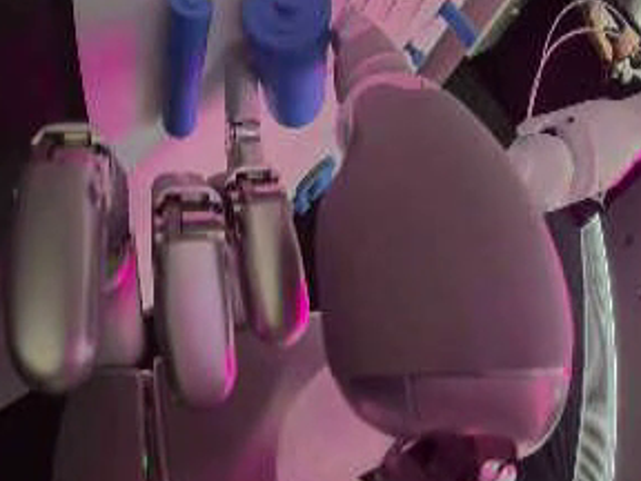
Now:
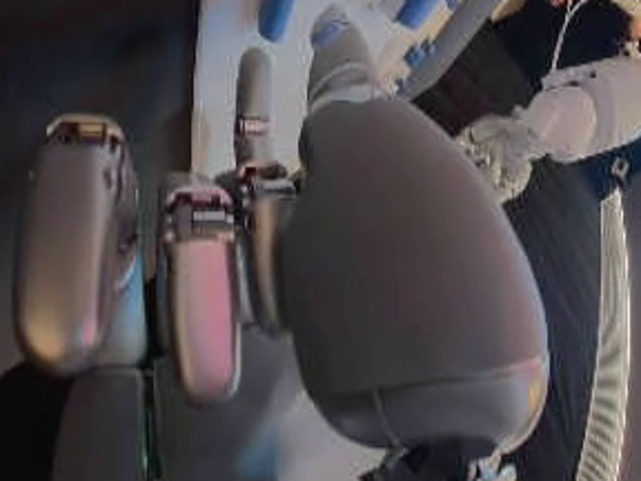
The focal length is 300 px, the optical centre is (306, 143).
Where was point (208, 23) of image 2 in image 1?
[101, 121]
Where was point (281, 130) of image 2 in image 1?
hidden
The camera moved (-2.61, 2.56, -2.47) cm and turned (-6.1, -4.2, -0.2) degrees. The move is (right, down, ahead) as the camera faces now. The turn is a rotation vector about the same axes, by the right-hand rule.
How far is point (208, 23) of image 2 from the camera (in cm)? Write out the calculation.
Same point in image 1: (101, 121)
Lens distortion: too large to triangulate
Depth ≈ 12.6 cm
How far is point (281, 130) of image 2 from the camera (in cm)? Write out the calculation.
Same point in image 1: hidden, so can't triangulate
Depth ≈ 27.2 cm
